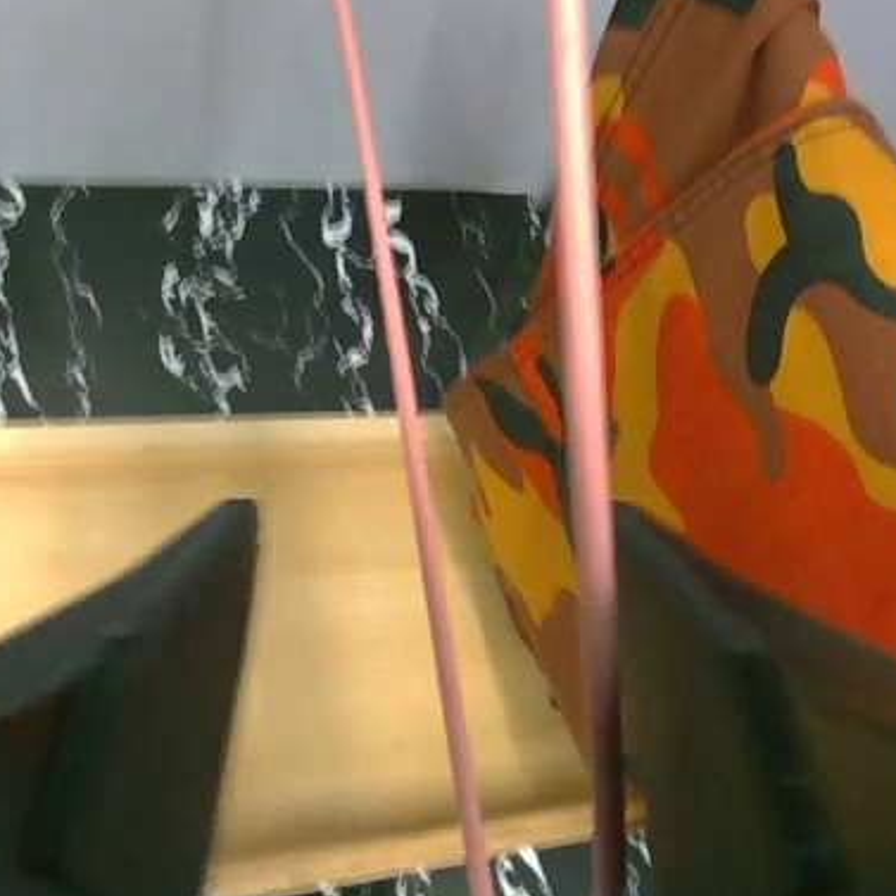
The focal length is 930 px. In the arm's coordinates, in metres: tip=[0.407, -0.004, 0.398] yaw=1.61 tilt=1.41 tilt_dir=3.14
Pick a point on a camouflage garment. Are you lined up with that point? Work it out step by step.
Camouflage garment: pixel (825, 421)
Spot straight below the gripper: (242, 811)
Error right in the picture ≈ 0.133 m
Error up in the picture ≈ 0.071 m
Picture right, in the arm's axes = (cos(yaw), sin(yaw)) = (cos(1.61), sin(1.61)) = (-0.039, 0.999)
Picture up, in the arm's axes = (-sin(yaw), cos(yaw)) = (-0.999, -0.039)
Move = error right × picture right + error up × picture up = 0.133 × (-0.039, 0.999) + 0.071 × (-0.999, -0.039) = (-0.076, 0.130) m
New position = tip + move = (0.407, -0.004) + (-0.076, 0.130) = (0.331, 0.126) m
Distance to move = √((-0.076)² + 0.130²) = 0.151 m
Lined up (within 0.02 m)? 0.151 ≥ 0.02, so no
